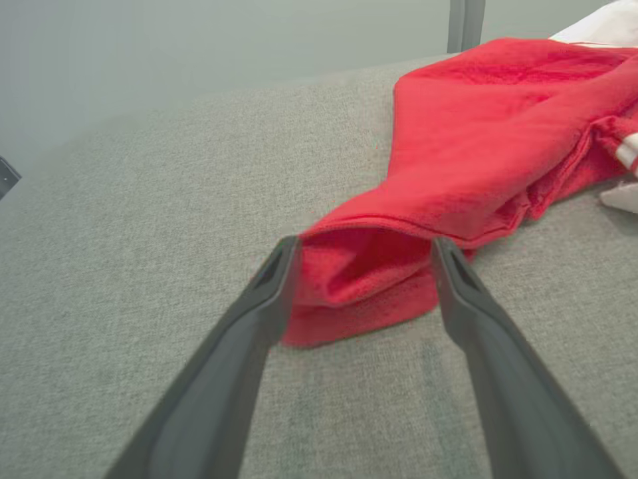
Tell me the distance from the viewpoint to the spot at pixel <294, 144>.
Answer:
about 25.1 centimeters
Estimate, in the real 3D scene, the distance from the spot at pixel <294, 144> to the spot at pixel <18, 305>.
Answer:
about 19.8 centimeters
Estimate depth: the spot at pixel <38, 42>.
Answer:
about 57.5 centimeters
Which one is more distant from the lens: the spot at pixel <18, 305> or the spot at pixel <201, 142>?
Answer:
the spot at pixel <201, 142>
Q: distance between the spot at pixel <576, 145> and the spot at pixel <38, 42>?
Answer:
about 80.8 centimeters
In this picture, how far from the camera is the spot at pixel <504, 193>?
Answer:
about 15.3 centimeters
